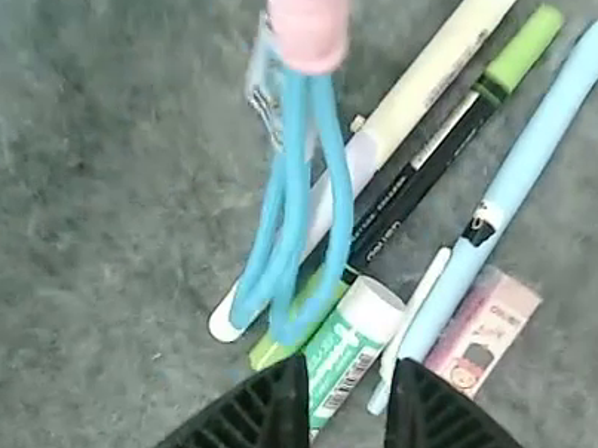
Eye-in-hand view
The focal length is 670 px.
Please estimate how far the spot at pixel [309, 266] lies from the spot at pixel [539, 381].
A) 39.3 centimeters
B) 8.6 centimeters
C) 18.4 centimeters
B) 8.6 centimeters
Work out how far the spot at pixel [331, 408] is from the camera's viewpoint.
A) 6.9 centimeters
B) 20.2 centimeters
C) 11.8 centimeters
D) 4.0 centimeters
B) 20.2 centimeters
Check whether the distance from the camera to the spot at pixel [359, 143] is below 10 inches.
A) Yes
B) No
A) Yes
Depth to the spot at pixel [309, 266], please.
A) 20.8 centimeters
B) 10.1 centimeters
A) 20.8 centimeters
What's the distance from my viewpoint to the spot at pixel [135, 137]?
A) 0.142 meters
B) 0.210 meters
B) 0.210 meters
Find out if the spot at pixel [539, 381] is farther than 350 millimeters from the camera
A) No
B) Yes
A) No
